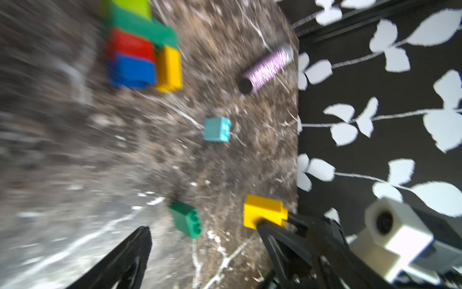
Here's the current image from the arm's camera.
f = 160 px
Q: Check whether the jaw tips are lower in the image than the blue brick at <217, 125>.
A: yes
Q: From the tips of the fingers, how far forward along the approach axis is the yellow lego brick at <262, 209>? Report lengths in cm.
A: 5.9 centimetres
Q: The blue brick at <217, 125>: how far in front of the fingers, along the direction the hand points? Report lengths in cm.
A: 16.2 centimetres
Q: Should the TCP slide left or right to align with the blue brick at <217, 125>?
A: left
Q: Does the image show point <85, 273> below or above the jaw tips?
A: below
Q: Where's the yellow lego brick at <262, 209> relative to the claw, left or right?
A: right
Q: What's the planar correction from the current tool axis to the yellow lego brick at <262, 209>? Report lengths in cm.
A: right 3.7 centimetres; down 4.9 centimetres
